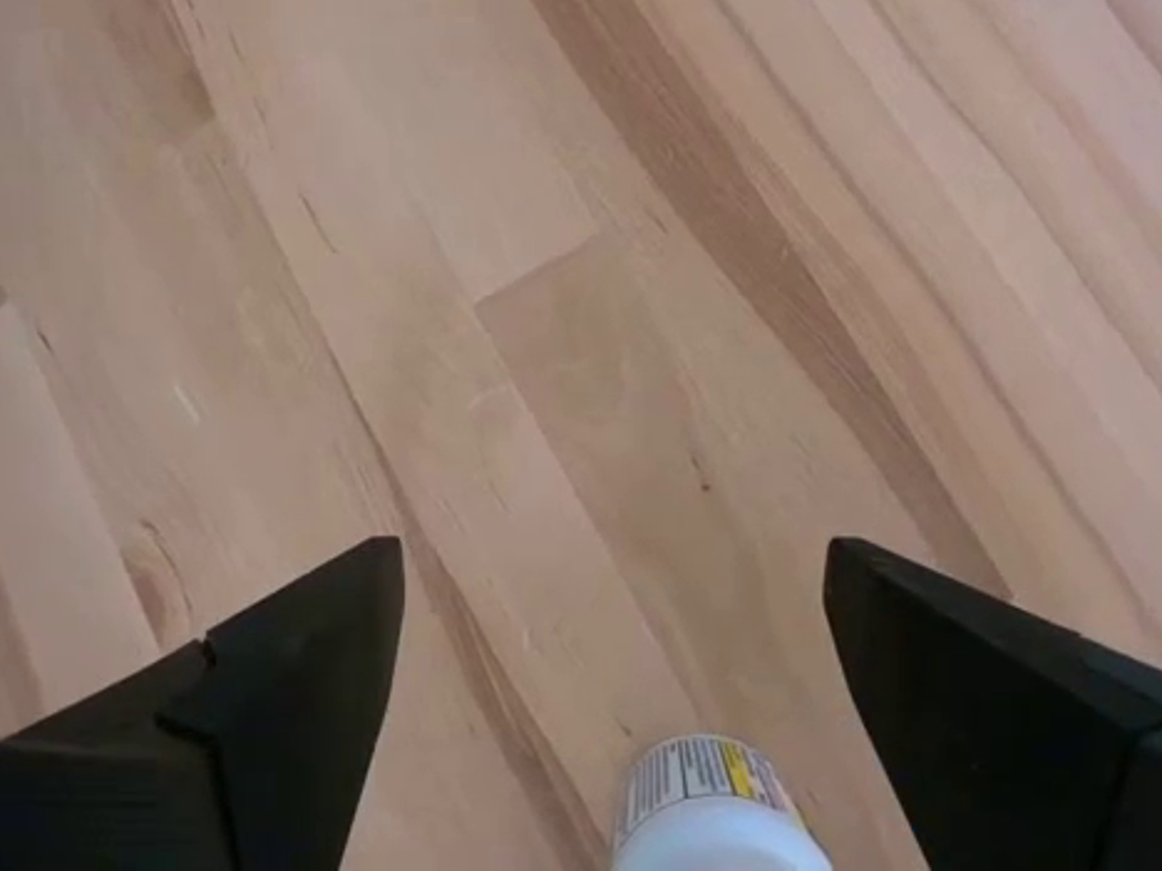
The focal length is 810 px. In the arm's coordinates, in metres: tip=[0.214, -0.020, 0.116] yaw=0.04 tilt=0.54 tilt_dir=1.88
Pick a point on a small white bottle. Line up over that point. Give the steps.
Small white bottle: at (716, 817)
Going straight down, the gripper lands at: (655, 561)
Gap right in the picture ≈ 0.013 m
Gap up in the picture ≈ -0.052 m
Picture right, in the arm's axes = (cos(yaw), sin(yaw)) = (cos(0.04), sin(0.04)) = (0.999, 0.040)
Picture up, in the arm's axes = (-sin(yaw), cos(yaw)) = (-0.040, 0.999)
Move = gap right × picture right + gap up × picture up = 0.013 × (0.999, 0.040) + (-0.052) × (-0.040, 0.999) = (0.015, -0.051) m
Target = tip + move = (0.214, -0.020) + (0.015, -0.051) = (0.229, -0.071) m
Length of the move = √(0.015² + (-0.051)²) = 0.053 m
Lined up before the move (within 0.02 m)? 0.053 ≥ 0.02, so no
